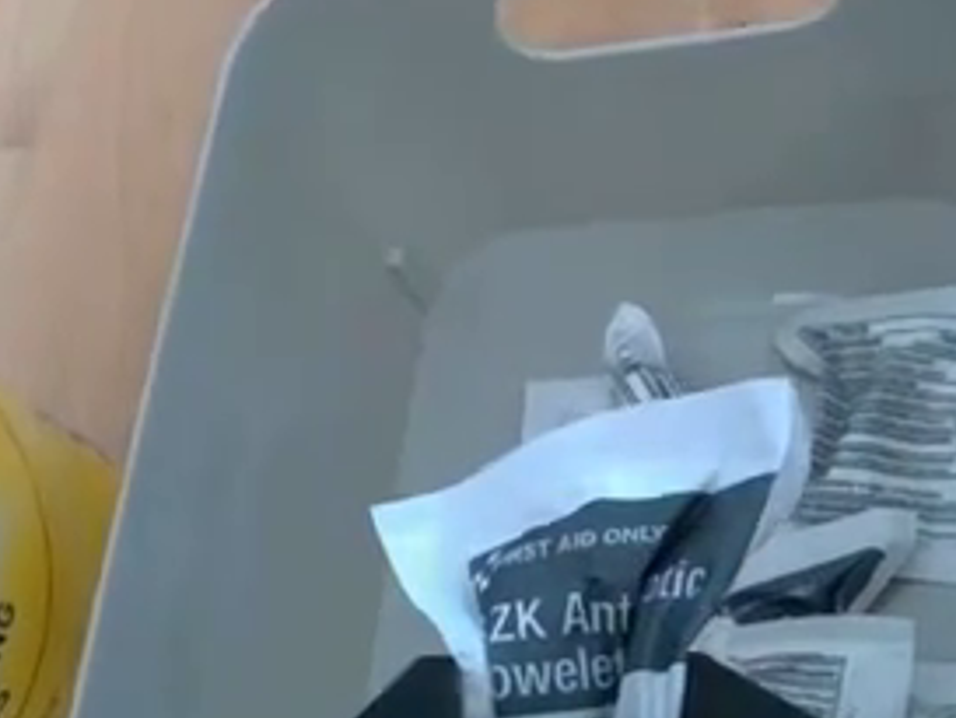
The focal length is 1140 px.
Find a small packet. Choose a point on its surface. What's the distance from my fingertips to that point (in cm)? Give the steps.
Where the fingertips would meet: at (552, 692), depth ≈ 11.0 cm
Small packet: at (824, 569), depth ≈ 19.9 cm
Ahead = object depth − fingertip depth = 19.9 − 11.0 = 8.9 cm
Right of the fingertips ≈ 5.6 cm
Down from the fingertips ≈ -0.6 cm
Total distance = √(ahead² + right² + down²) = √(8.9² + 5.6² + (-0.6)²) = 10.5 cm
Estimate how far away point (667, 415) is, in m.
0.114
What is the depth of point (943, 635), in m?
0.194
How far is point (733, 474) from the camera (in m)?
0.110
